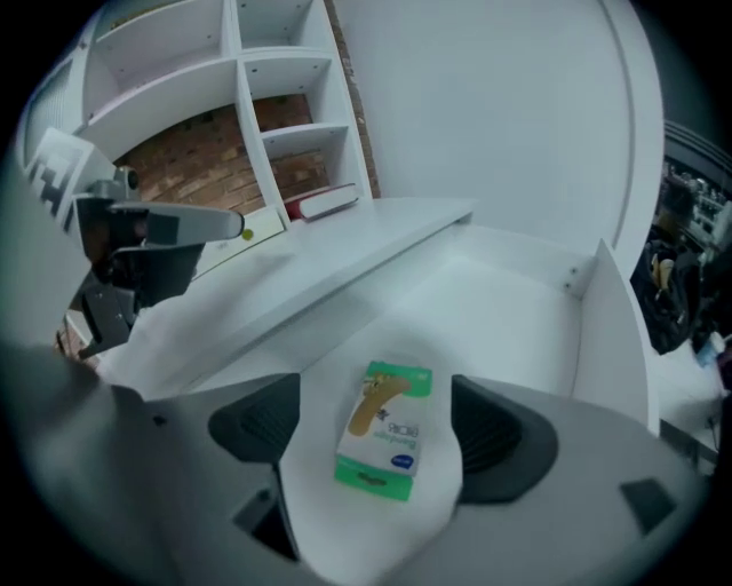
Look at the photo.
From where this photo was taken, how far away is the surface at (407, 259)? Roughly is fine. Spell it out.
Two hundred seventy-two millimetres.
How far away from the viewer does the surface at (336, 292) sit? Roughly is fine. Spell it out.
Two hundred nine millimetres.
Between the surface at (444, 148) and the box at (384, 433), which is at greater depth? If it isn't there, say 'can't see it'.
The surface at (444, 148).
